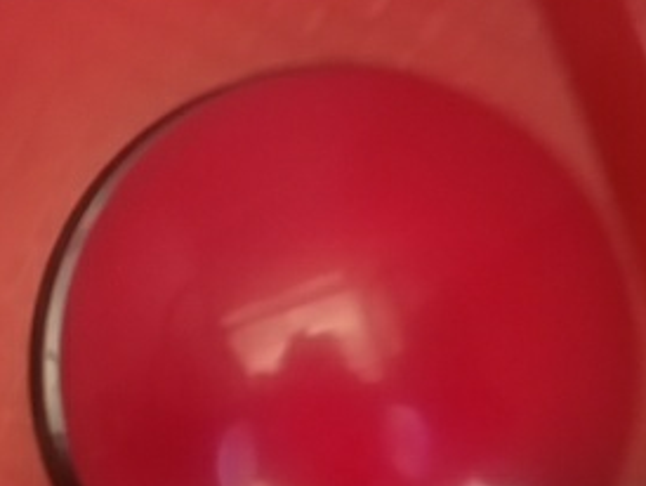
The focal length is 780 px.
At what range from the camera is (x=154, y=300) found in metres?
0.088

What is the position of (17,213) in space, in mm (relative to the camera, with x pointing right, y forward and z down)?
(-47, 122, -5)

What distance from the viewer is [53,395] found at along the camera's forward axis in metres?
0.091

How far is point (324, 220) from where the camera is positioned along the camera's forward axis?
0.294 ft

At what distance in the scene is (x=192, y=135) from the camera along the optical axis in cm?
9.3

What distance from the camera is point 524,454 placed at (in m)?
0.089

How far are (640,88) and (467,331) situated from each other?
0.057 m

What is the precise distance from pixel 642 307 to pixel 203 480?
83mm

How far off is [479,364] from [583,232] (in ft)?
0.073

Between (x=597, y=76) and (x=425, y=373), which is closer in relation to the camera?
(x=425, y=373)

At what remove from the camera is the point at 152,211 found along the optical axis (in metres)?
0.090

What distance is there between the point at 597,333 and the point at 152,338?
0.176ft

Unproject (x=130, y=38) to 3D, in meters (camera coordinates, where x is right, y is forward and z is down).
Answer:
(-0.031, 0.128, -0.033)

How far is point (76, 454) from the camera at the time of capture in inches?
3.35

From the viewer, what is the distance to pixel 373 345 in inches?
3.48

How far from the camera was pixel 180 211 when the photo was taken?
3.54 inches

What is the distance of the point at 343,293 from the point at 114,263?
0.026 meters

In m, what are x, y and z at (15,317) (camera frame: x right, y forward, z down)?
(-0.047, 0.120, 0.011)

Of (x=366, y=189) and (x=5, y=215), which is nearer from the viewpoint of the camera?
(x=366, y=189)

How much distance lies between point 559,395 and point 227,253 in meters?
0.043

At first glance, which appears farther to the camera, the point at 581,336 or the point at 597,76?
the point at 597,76
